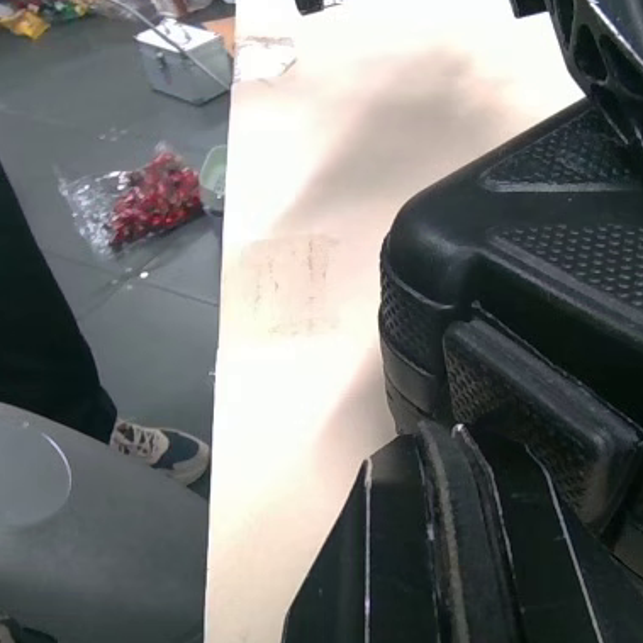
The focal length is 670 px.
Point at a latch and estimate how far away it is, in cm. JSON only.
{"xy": [540, 414], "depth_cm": 8.4}
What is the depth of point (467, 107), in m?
0.26
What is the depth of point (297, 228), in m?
0.21
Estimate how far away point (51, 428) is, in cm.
31.0
